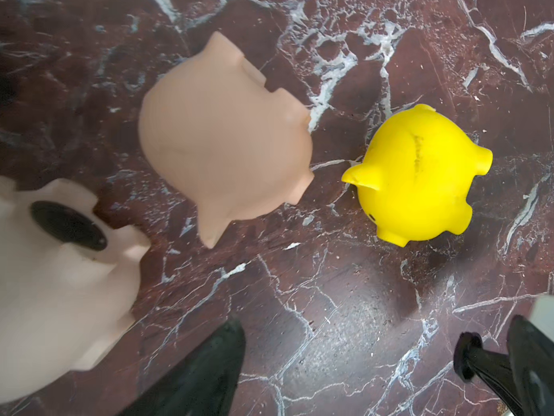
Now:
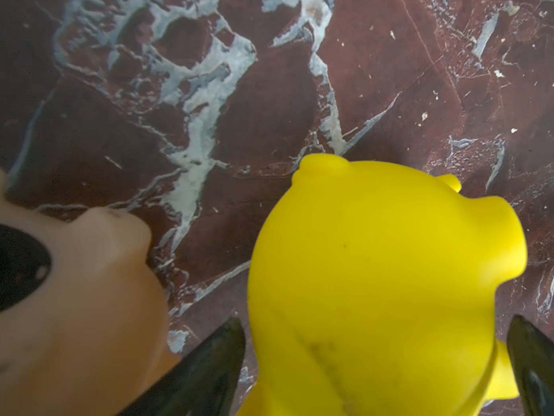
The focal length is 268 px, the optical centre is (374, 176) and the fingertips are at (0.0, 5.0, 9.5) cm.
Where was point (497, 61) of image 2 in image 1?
[476, 91]
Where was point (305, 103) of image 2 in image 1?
[375, 88]
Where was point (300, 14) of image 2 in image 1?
[379, 48]
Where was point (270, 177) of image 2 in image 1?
[352, 120]
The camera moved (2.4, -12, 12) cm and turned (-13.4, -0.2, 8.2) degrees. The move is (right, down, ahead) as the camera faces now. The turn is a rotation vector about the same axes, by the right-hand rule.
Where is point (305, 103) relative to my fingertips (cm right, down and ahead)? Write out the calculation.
In image 1: (375, 88)
Lens distortion: small, but non-square pixels can throw off triangulation
Estimated depth ≈ 15.5 cm
Right of the camera ≈ -4.0 cm
Down from the camera ≈ -4.0 cm
Offset = (right, down, depth) - fingertips = (-4.0, -4.0, 15.5) - (0.0, 5.0, 9.5) = (-4.0, -9.0, 6.0) cm
Is that point where the fingertips would close? no
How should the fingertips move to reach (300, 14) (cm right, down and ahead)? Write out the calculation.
In image 1: (379, 48)
Lens distortion: small
Corrected for the turn = (379, 48) rotated by (13.4, 0.2, -8.2) degrees = (355, -40)
Shift in x = 355 - 300 = 55 px
Pixels from centre = 355 - 374 = -19 px
Depth = (focal length * move right - pixels from centre * move ahead) / shift = (268 * 2.4 - (-19) * 12) / 55 = (643.2 - (-228)) / 55 = 871.2 / 55 = 15.8 cm
Right of the camera ≈ -4.4 cm
Down from the camera ≈ -9.0 cm
Offset = (right, down, depth) - fingertips = (-4.4, -9.0, 15.8) - (0.0, 5.0, 9.5) = (-4.4, -14.0, 6.3) cm
Is that point where the fingertips would close? no
